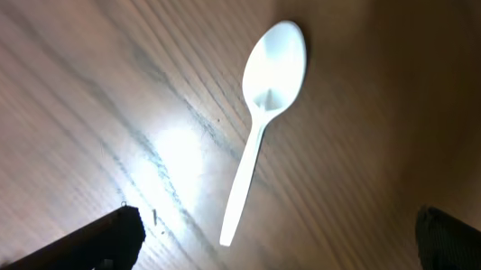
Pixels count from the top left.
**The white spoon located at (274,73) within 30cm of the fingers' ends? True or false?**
True.

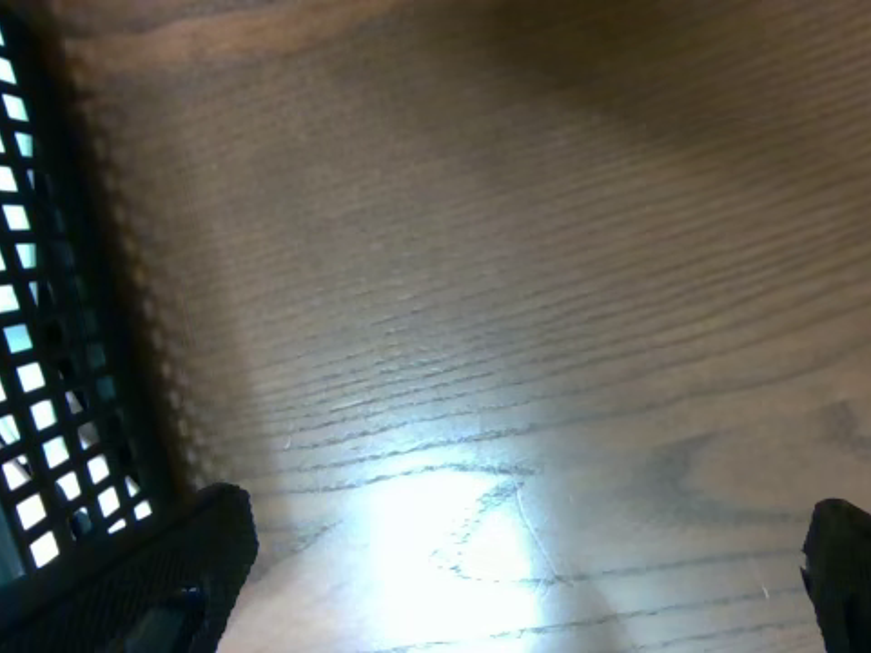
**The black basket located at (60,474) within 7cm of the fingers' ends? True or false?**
False.

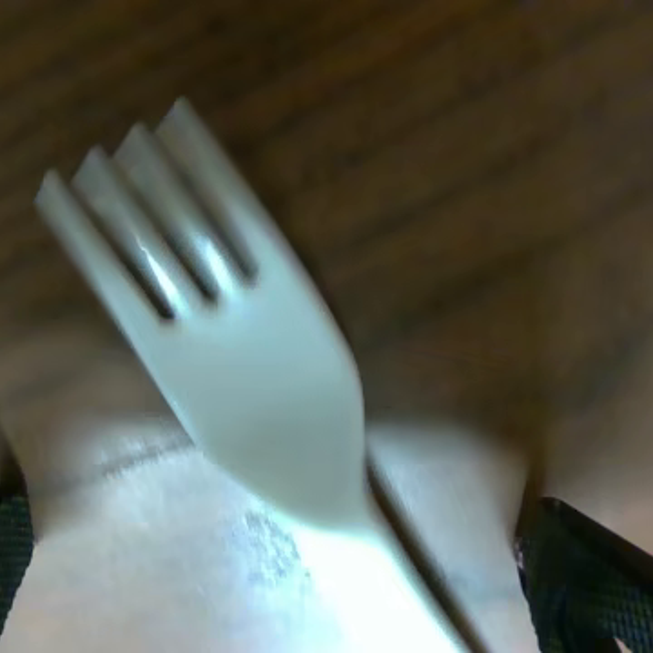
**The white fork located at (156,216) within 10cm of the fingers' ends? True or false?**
True.

